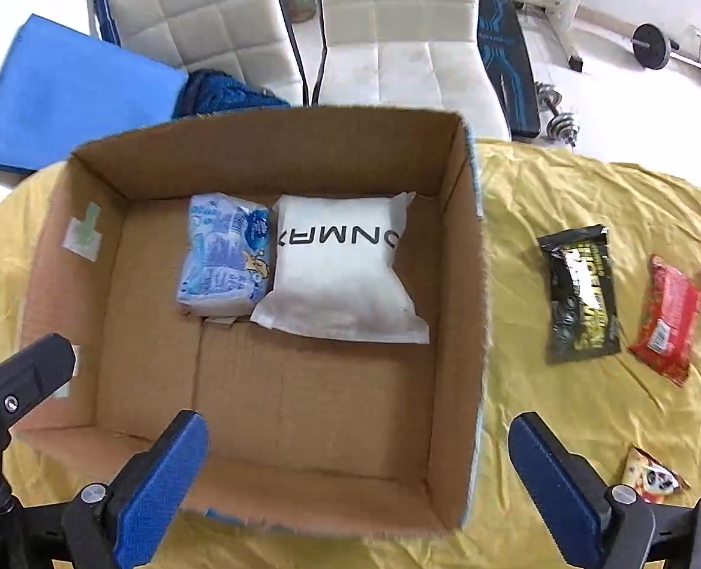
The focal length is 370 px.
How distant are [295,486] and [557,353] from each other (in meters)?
0.233

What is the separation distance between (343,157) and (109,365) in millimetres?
288

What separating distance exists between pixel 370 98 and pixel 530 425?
2.610ft

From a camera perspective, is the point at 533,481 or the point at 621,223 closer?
the point at 533,481

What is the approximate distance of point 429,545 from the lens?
0.234 meters

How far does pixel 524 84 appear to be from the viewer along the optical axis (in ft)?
3.552

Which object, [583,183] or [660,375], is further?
[583,183]

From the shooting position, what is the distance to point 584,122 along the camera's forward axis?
1176 mm

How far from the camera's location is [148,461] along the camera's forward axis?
7.7cm

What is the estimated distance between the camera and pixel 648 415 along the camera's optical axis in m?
0.243

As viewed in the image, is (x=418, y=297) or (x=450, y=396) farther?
(x=418, y=297)

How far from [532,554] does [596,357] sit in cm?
18.2

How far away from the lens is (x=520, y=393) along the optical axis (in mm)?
267

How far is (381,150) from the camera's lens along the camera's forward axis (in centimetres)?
25.6

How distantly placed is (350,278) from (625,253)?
0.276 metres

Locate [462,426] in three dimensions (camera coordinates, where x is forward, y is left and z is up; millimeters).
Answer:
(182, -60, -76)

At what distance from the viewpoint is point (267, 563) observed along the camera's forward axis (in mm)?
244

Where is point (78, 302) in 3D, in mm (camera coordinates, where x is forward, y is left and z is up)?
(276, 252, -12)

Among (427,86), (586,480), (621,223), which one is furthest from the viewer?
(427,86)

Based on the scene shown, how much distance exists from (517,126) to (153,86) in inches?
42.37

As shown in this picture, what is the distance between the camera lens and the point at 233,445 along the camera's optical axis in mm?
271

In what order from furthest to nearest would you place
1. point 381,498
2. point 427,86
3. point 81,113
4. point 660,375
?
point 427,86 → point 81,113 → point 660,375 → point 381,498

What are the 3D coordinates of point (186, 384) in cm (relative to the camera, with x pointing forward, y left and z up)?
(28.7, 14.1, -8.4)
